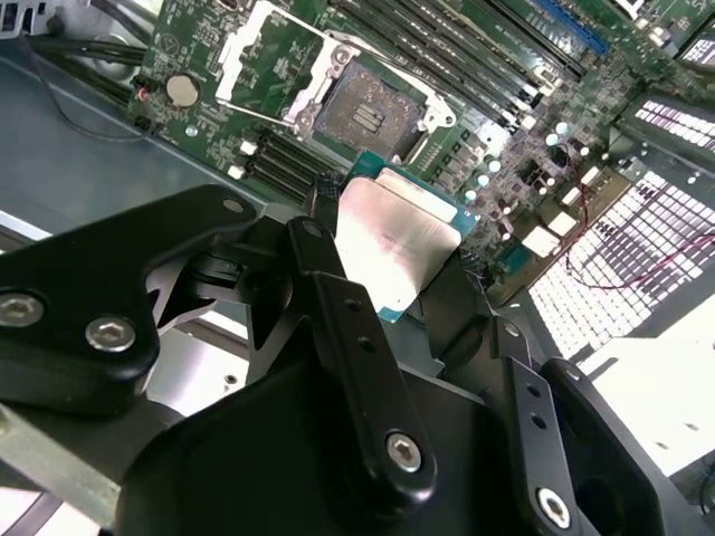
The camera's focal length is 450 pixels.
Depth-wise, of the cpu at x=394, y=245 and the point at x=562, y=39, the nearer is the cpu at x=394, y=245.
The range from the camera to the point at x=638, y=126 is 27.8 cm.
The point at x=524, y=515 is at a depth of 6.3 cm.
